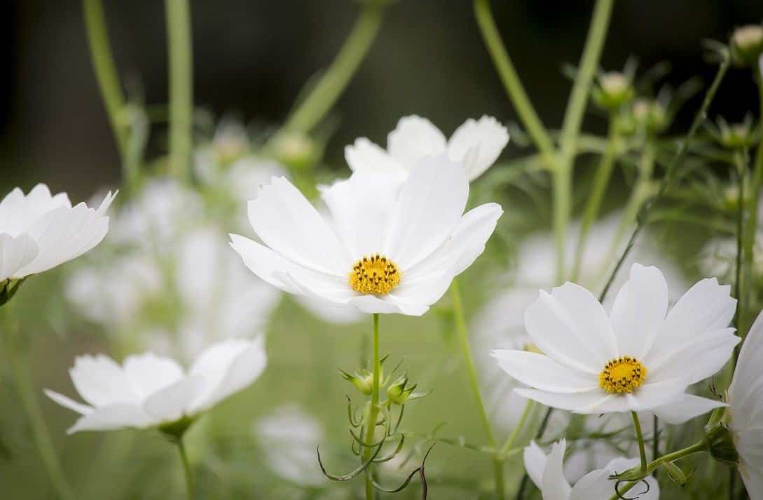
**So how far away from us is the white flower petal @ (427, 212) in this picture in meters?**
Looks like 0.36 m.

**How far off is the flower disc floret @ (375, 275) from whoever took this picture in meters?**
Around 0.36 m.

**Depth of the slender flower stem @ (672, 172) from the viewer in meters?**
That's 0.36 m.

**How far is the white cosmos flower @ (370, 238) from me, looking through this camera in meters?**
Looks like 0.37 m.

